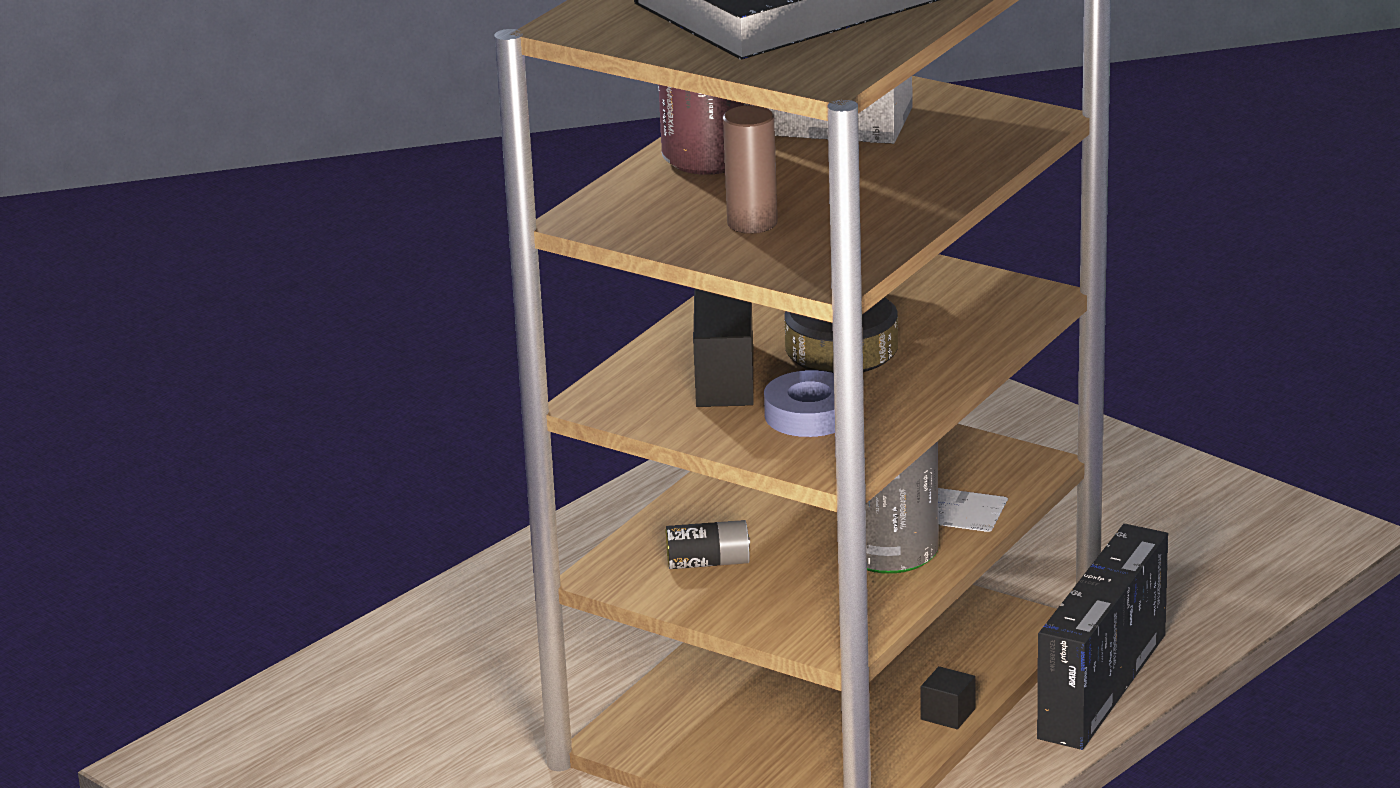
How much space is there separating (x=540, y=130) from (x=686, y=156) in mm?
3503

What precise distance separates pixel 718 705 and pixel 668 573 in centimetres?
15.9

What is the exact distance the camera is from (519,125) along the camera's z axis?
2.421 meters

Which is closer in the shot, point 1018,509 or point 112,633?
point 1018,509

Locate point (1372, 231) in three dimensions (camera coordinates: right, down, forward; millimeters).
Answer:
(1076, -260, 5532)

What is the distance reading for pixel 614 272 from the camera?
5.508 metres

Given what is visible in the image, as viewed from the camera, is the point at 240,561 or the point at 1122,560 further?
the point at 240,561

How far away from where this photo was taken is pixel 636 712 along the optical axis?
8.928 feet

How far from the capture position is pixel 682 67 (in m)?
2.334

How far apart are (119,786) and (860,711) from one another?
1.988 ft

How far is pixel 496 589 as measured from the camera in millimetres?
2920

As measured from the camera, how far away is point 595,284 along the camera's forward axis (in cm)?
547.3

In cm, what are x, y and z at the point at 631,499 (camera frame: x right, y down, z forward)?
(-6.0, 9.3, 304.5)

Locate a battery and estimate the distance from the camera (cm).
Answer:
[707, 544], 260.4 cm

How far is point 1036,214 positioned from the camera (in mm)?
5637

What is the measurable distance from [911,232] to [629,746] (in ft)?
1.640

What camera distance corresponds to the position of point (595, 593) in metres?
2.596
